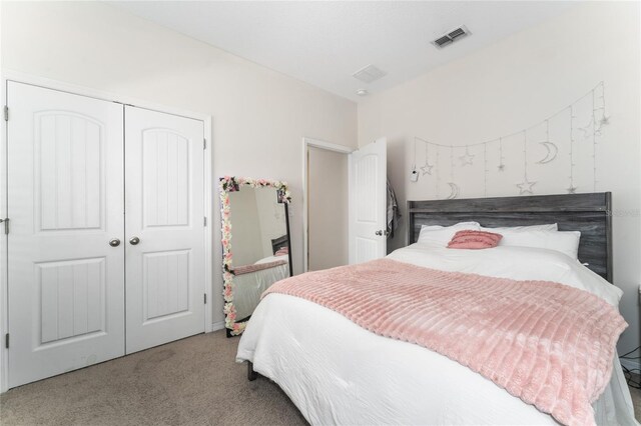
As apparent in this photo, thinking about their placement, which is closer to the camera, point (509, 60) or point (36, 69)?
point (36, 69)

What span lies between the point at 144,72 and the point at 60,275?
1.71 metres

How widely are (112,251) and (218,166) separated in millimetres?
1119

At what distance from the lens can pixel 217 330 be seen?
2586 mm

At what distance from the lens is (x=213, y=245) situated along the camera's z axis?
101 inches

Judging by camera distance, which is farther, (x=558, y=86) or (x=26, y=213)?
(x=558, y=86)

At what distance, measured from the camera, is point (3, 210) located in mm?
1691

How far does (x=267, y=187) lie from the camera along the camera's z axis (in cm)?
290

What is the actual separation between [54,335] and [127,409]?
0.87m

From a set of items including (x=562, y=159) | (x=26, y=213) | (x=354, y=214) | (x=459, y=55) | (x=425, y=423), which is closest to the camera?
(x=425, y=423)

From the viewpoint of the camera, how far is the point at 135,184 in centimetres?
216

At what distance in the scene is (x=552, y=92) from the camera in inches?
86.7

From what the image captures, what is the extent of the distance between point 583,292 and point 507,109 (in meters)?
1.79

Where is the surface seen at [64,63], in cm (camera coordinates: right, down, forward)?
(-184, -108, 190)

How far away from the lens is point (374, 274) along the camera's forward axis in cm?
182

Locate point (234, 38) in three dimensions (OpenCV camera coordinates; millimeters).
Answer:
(-801, -1635, 2469)

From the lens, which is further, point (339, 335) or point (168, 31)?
point (168, 31)

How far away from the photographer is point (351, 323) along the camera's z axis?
1.13 metres

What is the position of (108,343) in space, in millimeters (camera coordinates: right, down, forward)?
(-1635, 1009, 2037)

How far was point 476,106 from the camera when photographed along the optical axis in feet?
8.77

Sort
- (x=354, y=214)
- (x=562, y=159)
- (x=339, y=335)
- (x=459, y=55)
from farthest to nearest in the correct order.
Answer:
(x=354, y=214)
(x=459, y=55)
(x=562, y=159)
(x=339, y=335)

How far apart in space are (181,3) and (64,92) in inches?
43.1

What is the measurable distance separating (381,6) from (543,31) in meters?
1.43
